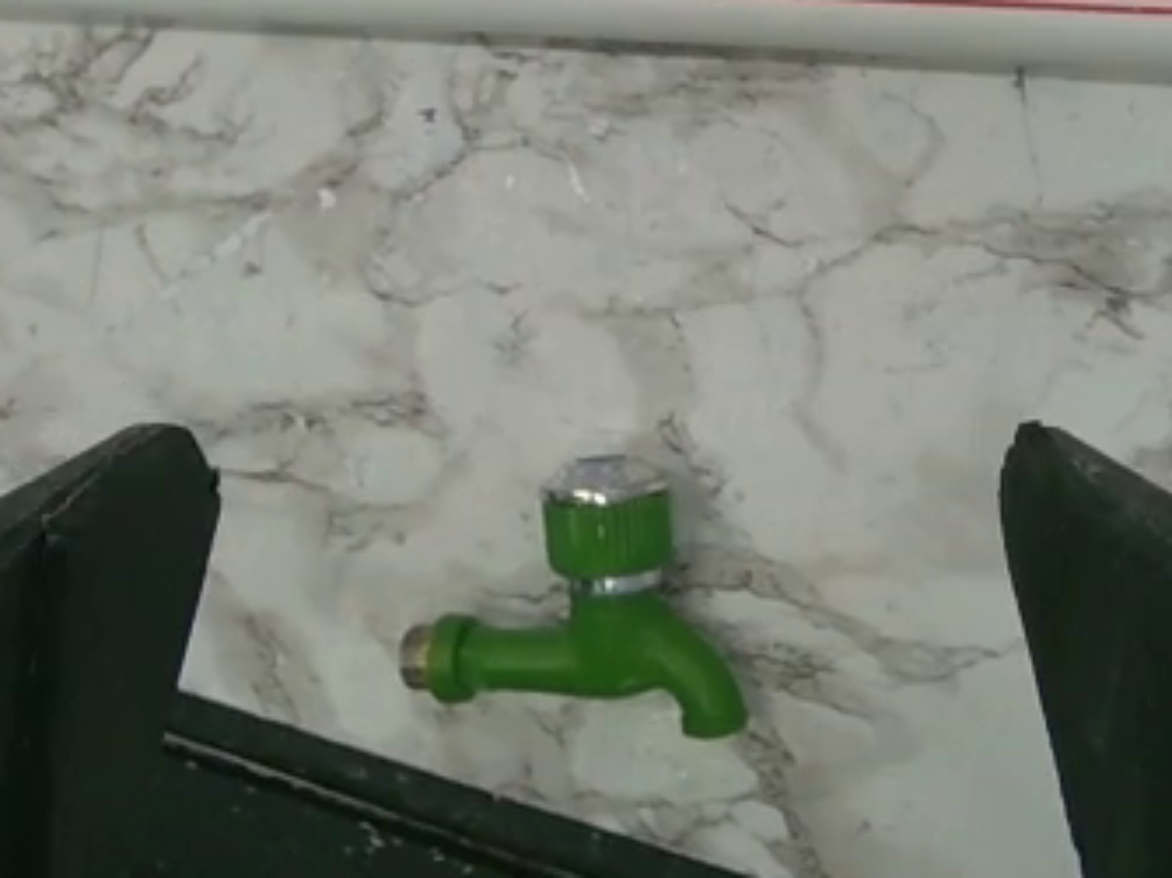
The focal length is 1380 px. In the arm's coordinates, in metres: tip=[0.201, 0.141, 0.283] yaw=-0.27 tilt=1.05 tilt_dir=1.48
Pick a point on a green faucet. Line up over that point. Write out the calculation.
Green faucet: at (606, 508)
Where the gripper would land: (909, 479)
Error right in the picture ≈ -0.081 m
Error up in the picture ≈ -0.007 m
Picture right, in the arm's axes = (cos(yaw), sin(yaw)) = (cos(-0.27), sin(-0.27)) = (0.964, -0.267)
Picture up, in the arm's axes = (-sin(yaw), cos(yaw)) = (0.267, 0.964)
Move = error right × picture right + error up × picture up = -0.081 × (0.964, -0.267) + (-0.007) × (0.267, 0.964) = (-0.080, 0.015) m
New position = tip + move = (0.201, 0.141) + (-0.080, 0.015) = (0.121, 0.156) m
Length of the move = √((-0.080)² + 0.015²) = 0.081 m
Lined up to begin with (within 0.02 m)? 0.081 ≥ 0.02, so no
